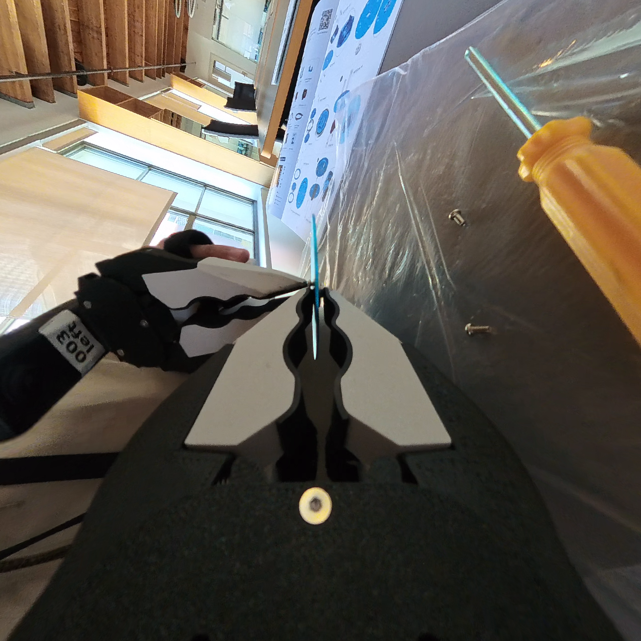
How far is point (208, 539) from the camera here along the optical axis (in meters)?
0.045

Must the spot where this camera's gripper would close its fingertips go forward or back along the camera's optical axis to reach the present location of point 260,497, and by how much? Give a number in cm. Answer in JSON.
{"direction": "back", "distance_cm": 10.2}

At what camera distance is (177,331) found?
0.633ft

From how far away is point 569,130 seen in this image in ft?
0.240

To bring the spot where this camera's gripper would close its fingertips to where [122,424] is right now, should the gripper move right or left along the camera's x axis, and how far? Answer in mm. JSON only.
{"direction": "left", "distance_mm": 173}

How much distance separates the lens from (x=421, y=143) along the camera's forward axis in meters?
0.150

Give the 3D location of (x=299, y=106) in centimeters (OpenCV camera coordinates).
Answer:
(-3.1, -32.2, 40.5)

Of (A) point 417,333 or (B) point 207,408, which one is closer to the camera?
(B) point 207,408

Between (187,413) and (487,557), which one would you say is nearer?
(487,557)

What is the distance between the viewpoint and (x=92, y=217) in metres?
2.461

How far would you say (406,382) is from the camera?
3.16 inches

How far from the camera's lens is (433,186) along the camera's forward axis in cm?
13.5

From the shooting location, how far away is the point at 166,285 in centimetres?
16.8

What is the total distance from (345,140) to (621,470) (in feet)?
0.869

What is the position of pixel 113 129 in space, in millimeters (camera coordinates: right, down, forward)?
(-2931, -2704, 3799)

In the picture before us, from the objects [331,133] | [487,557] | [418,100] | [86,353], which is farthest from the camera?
[331,133]

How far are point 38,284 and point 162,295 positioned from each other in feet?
8.074

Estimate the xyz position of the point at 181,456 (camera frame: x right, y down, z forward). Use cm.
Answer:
(-3.2, 3.1, 6.2)

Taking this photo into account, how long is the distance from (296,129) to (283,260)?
0.676 feet

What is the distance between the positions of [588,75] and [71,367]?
0.274m

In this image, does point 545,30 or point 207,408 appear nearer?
point 207,408

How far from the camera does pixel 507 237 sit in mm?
96

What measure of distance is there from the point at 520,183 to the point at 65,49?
621.3 centimetres

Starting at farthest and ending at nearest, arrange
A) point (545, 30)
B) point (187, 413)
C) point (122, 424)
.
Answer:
point (122, 424), point (545, 30), point (187, 413)

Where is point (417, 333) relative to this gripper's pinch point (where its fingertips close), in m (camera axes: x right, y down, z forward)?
(0.047, 0.021, -0.024)

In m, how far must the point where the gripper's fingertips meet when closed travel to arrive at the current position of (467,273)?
0.074

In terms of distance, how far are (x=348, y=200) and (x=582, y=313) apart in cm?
18.5
